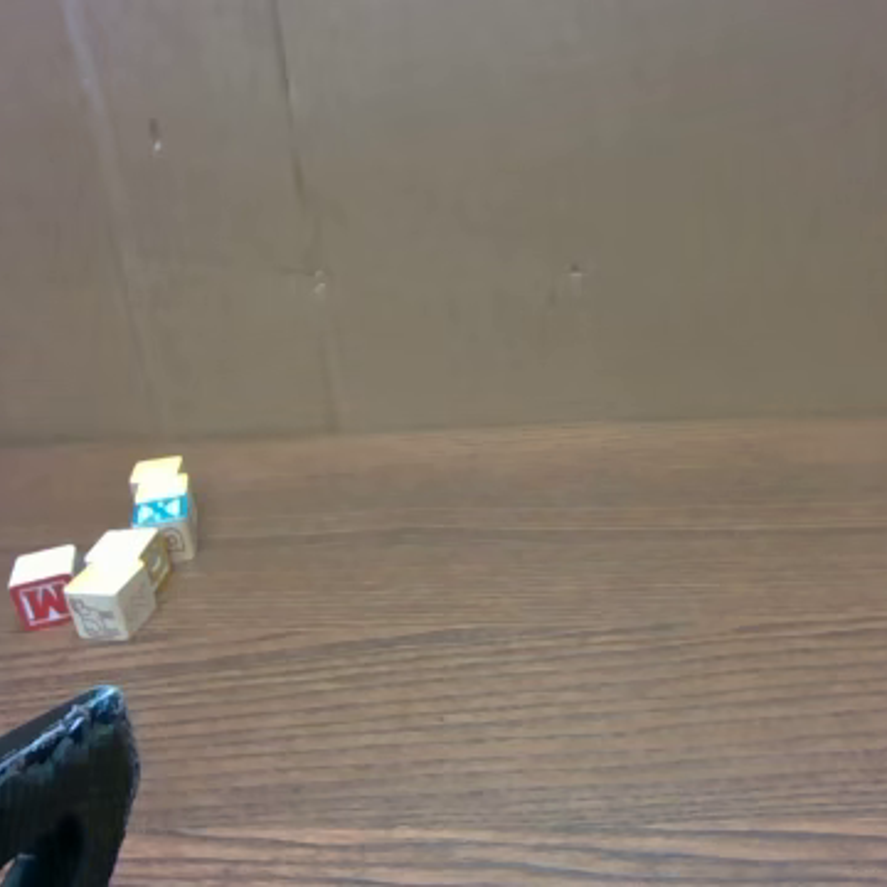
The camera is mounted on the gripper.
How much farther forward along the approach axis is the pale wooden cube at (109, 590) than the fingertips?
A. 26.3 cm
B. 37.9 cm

A.

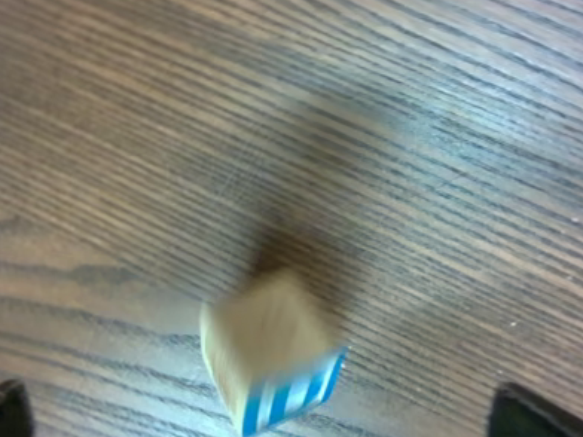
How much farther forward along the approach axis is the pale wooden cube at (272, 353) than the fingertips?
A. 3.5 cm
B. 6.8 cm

A.

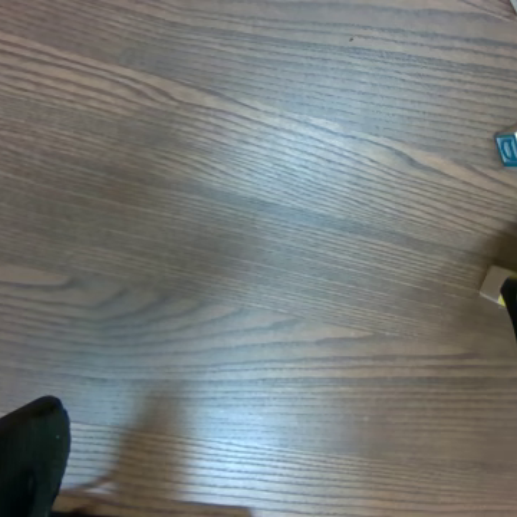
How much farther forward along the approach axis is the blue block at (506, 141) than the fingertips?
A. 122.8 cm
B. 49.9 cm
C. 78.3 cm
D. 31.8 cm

D.

